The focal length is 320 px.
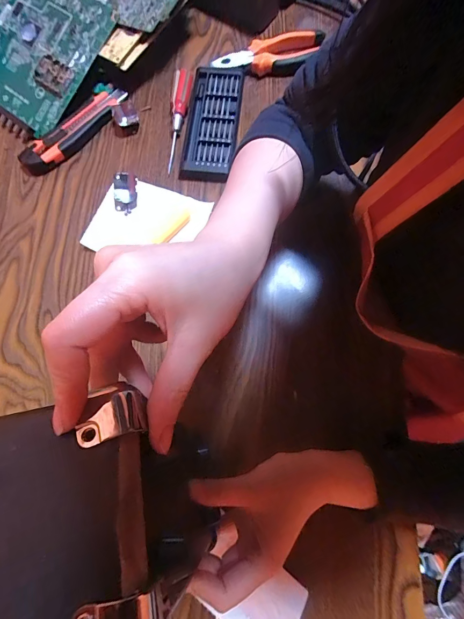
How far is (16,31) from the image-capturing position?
0.437 metres

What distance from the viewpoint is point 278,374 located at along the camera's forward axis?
1.113 ft

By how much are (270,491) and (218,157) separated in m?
0.362

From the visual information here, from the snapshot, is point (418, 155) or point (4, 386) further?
point (4, 386)

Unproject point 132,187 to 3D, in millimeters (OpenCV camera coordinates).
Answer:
(-123, -151, 396)

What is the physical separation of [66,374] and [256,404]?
23.7cm

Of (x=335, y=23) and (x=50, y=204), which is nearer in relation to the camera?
(x=50, y=204)

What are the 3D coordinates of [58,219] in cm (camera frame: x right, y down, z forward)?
(-21.7, -11.3, 40.1)

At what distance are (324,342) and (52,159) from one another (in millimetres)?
402

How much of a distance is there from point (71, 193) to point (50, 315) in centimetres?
16.0

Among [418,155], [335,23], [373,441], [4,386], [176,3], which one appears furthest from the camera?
[335,23]

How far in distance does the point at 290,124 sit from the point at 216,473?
31.4 cm

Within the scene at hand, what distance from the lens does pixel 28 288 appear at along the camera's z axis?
1.223ft

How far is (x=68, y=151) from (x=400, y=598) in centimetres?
59.9

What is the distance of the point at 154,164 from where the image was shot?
0.412 metres

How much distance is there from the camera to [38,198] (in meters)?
0.408

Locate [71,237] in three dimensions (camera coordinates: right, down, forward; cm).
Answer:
(-19.6, -8.8, 39.0)

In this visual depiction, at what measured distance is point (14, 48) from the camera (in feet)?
1.438

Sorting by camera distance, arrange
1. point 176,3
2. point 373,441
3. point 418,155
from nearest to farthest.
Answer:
point 418,155, point 373,441, point 176,3

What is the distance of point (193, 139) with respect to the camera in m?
0.405

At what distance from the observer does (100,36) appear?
0.411 metres

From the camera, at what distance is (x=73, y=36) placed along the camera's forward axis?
0.417 metres

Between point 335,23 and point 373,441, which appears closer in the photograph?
point 373,441
